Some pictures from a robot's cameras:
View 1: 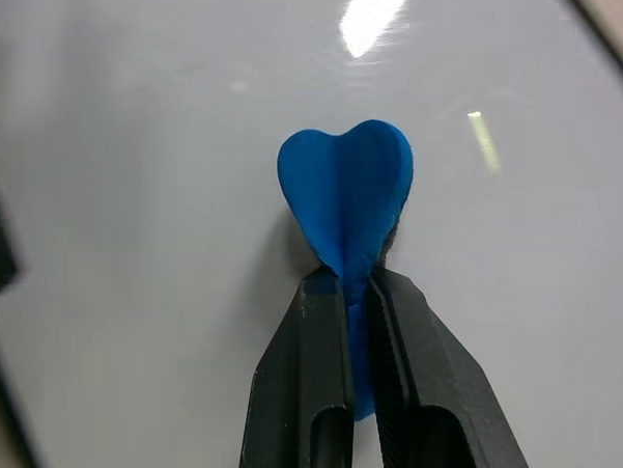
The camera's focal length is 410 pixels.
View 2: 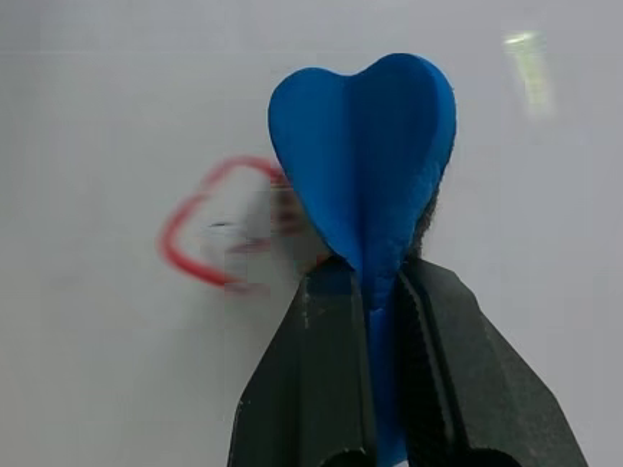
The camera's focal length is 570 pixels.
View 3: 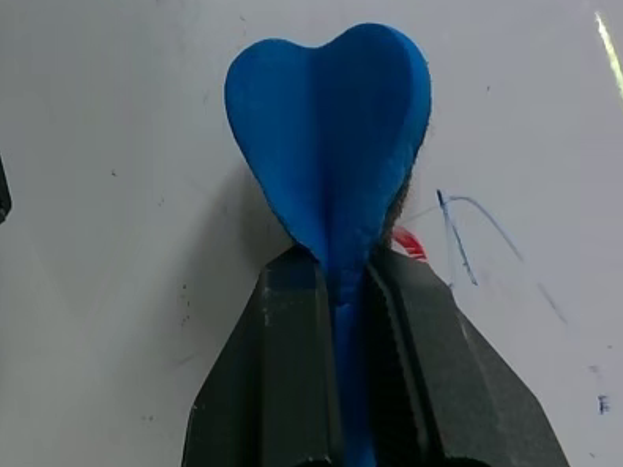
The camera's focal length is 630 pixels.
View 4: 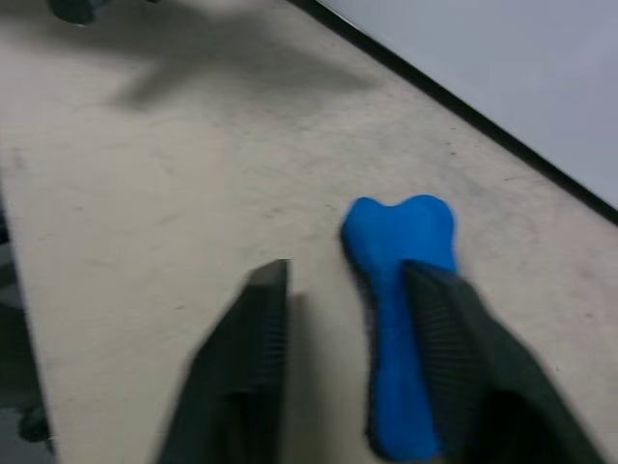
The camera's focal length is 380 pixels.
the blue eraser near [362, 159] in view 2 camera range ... 0.104 m
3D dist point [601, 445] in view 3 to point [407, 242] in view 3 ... 0.048 m
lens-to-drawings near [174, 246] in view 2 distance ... 0.120 m
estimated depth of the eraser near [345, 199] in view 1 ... 0.104 m
